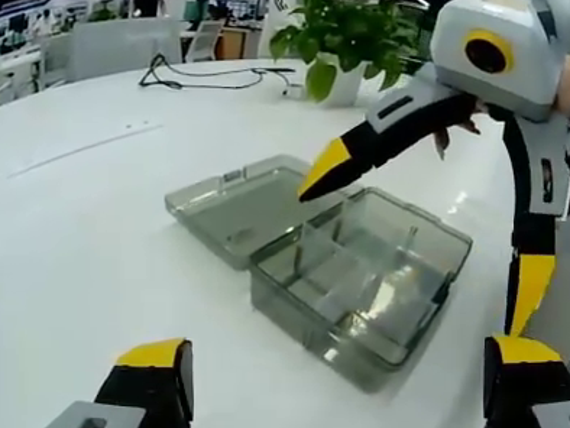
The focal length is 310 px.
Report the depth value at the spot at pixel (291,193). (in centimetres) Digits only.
31.5
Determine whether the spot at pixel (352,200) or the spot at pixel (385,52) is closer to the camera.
spot at pixel (352,200)
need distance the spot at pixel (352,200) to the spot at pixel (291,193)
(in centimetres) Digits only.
6.6
